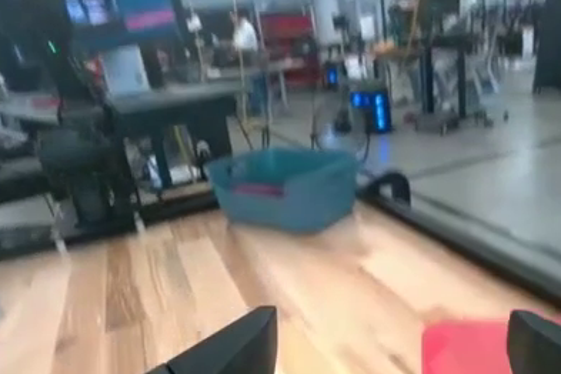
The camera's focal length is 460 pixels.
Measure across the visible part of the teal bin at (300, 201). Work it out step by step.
Physical size ≈ 19.7 cm
Opposite edges: (214, 191), (354, 191)
Size in pixels = 354 - 214 = 140 px
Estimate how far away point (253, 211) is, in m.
0.635
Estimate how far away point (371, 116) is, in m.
5.289
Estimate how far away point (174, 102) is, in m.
1.058
